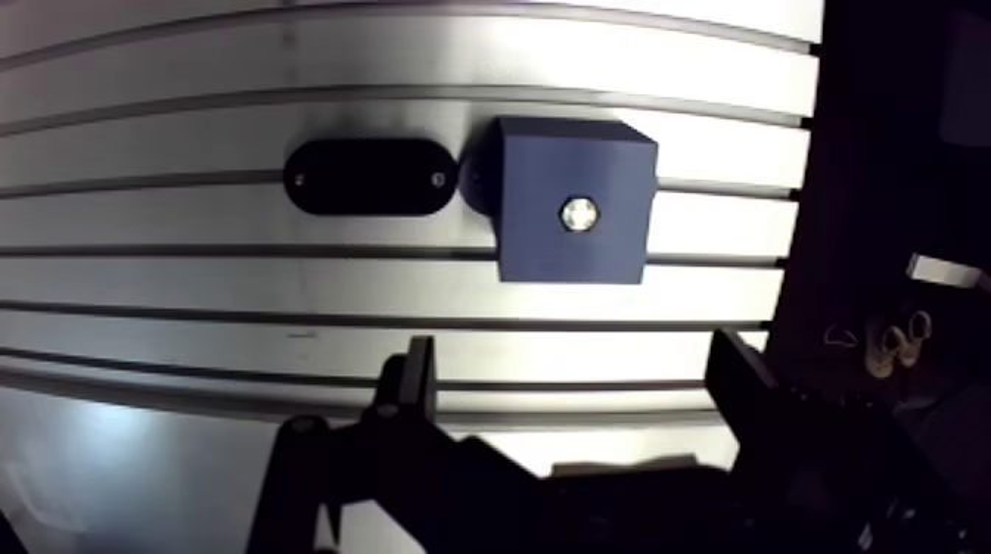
Which one is closer up, the black oval holder or the blue cube block?
Answer: The blue cube block is the nearer one.
width of the black oval holder?
Answer: I'd estimate 4.6 cm.
Please determine how far apart the slotted aluminium table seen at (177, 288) and the blue cube block seen at (539, 168) are.
Answer: Somewhere around 26.8 cm.
Need depth of the slotted aluminium table from the camera.
Answer: About 36.2 cm.
